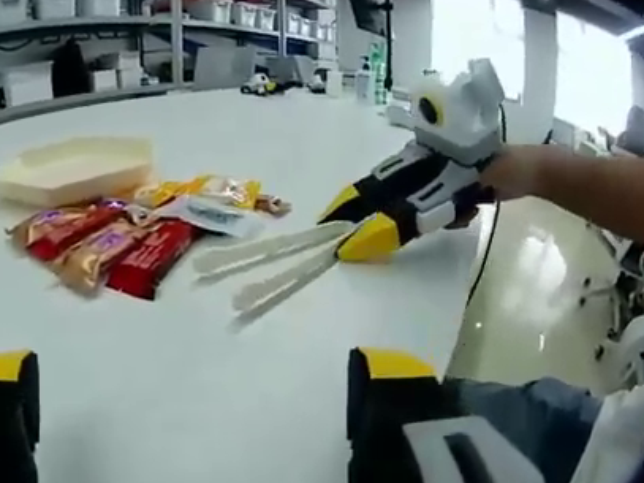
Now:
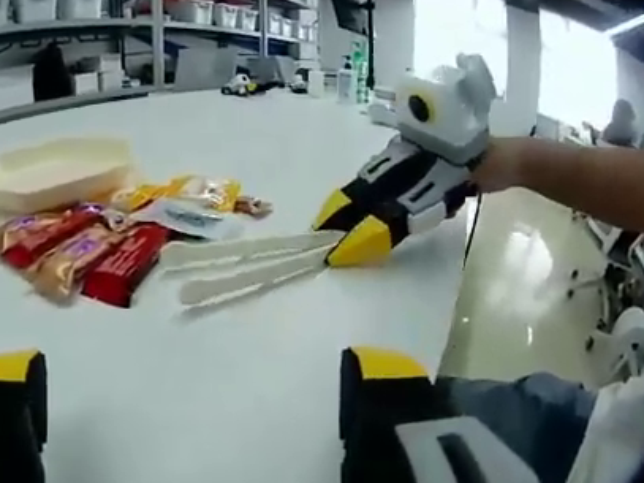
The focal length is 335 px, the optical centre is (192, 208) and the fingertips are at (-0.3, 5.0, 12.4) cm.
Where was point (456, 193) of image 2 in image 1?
[465, 195]
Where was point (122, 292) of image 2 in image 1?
[146, 284]
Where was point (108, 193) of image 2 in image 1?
[131, 190]
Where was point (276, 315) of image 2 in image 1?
[287, 313]
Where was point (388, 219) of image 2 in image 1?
[396, 215]
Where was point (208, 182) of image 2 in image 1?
[229, 181]
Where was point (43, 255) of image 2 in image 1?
[69, 248]
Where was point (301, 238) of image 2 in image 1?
[315, 233]
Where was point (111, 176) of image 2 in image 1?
[134, 173]
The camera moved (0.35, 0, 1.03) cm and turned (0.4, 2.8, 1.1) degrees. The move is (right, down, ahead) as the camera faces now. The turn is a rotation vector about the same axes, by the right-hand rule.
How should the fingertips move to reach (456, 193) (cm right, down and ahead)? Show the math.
Match in image 1: (465, 195)
Lens distortion: too large to triangulate
Depth by eye: about 19.3 cm
Right of the camera: about 19.8 cm
Down from the camera: about -1.1 cm
Offset = (right, down, depth) - fingertips = (19.8, -1.1, 19.3) - (-0.3, 5.0, 12.4) = (20.1, -6.1, 6.9) cm
Would closing now pinch that exact spot? no
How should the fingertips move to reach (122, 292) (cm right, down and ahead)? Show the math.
Match in image 1: (146, 284)
Lens distortion: small
Corrected for the turn = (146, 284) rotated by (-0.4, -2.8, -1.1) degrees = (131, 288)
Shift in x = 131 - 122 = 9 px, too small to triangulate
Depth by eye: about 19.5 cm
Right of the camera: about -4.2 cm
Down from the camera: about 5.1 cm
Offset = (right, down, depth) - fingertips = (-4.2, 5.1, 19.5) - (-0.3, 5.0, 12.4) = (-3.9, 0.1, 7.1) cm
Would closing now pinch that exact spot? no
